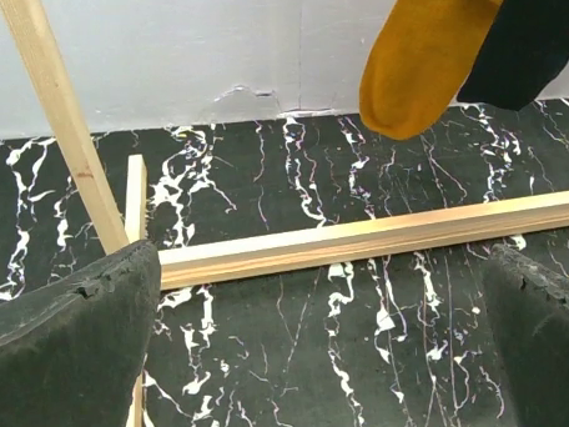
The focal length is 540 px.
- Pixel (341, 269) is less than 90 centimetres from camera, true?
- Yes.
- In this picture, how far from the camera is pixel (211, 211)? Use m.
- Somewhere near 0.521 metres.
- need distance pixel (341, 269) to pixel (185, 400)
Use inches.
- The distance is about 6.6 inches.
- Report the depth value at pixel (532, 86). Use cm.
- Its depth is about 33.5 centimetres.
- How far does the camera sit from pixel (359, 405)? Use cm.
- Estimated at 40.7 centimetres.
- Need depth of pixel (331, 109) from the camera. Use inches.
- That's 23.8 inches.
